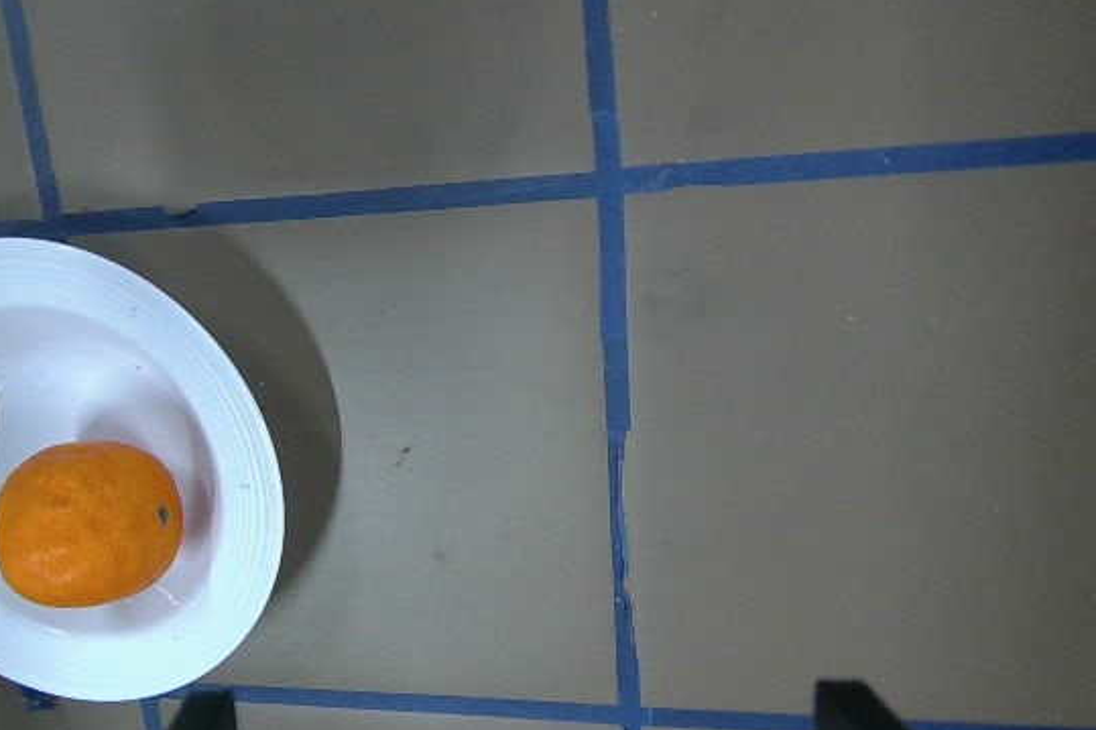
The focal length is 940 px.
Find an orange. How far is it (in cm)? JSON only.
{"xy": [90, 509], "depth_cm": 38.3}
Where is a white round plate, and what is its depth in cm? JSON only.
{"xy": [5, 346], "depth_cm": 42.1}
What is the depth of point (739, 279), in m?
0.364
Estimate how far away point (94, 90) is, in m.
0.397
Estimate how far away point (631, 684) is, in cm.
42.4
